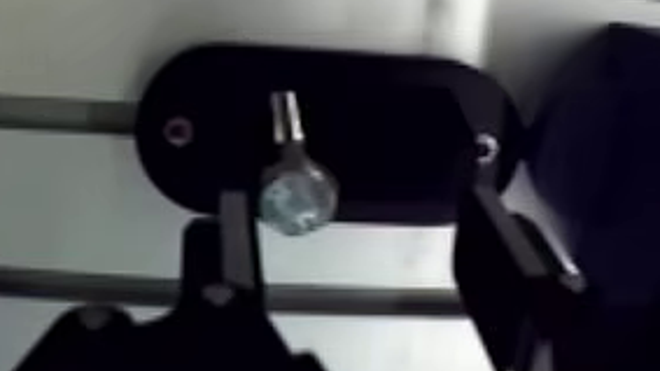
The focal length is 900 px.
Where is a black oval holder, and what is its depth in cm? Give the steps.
Pixel: (395, 108)
Opposite edges: (136, 123), (522, 147)
Span in the image = sqrt((522 - 136)**2 + (147 - 123)**2) = 387 px
Actual span ~ 10.4 cm
Distance from the camera = focal length * actual span / span in the image = 900 * 10.4 / 387 = 24.2 cm
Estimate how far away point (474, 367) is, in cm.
26.0
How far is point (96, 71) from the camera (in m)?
0.236
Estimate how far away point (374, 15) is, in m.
0.234
